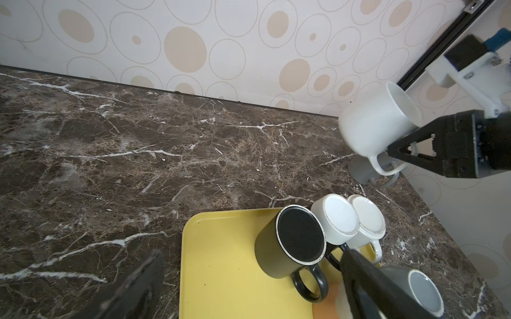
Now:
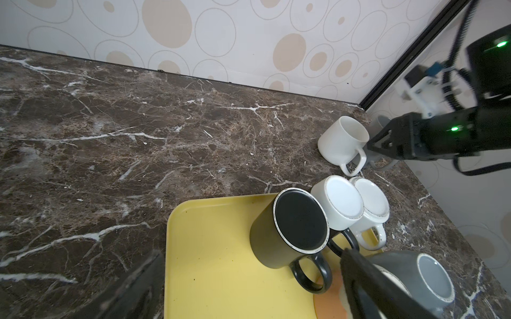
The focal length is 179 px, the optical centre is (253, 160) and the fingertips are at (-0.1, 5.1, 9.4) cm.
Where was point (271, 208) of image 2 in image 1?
[274, 222]
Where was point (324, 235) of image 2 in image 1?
[321, 249]
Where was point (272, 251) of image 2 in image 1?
[274, 261]
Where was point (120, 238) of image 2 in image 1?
[142, 245]
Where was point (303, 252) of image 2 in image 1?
[302, 264]
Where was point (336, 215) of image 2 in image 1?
[332, 231]
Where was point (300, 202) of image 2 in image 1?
[300, 218]
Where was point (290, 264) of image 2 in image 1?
[291, 274]
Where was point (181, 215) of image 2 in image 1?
[194, 226]
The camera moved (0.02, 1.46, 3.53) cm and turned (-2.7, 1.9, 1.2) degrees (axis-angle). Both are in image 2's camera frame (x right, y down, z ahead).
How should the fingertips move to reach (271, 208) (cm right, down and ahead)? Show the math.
In image 1: (274, 222)
Lens distortion: small
Corrected for the turn = (274, 222) rotated by (2.7, -1.9, -1.2) degrees = (269, 212)
Parallax in y = 212 - 208 = 4 px, too small to triangulate
Depth by eye ≈ 22.4 cm
Right of the camera ≈ 2.3 cm
Down from the camera ≈ 5.6 cm
From the fingertips = (right, down, depth) - fingertips = (2.3, 5.6, 22.4) - (-0.1, 5.1, 9.4) = (2.4, 0.5, 13.0) cm
Is that point where the fingertips would close? no
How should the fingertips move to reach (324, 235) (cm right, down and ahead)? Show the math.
In image 1: (321, 249)
Lens distortion: small
Corrected for the turn = (321, 249) rotated by (2.7, -1.9, -1.2) degrees = (315, 236)
Parallax in x = 315 - 324 = -9 px, too small to triangulate
Depth by eye ≈ 22.3 cm
Right of the camera ≈ 8.9 cm
Down from the camera ≈ 8.8 cm
From the fingertips = (right, down, depth) - fingertips = (8.9, 8.8, 22.3) - (-0.1, 5.1, 9.4) = (9.0, 3.7, 12.9) cm
Is that point where the fingertips would close? no
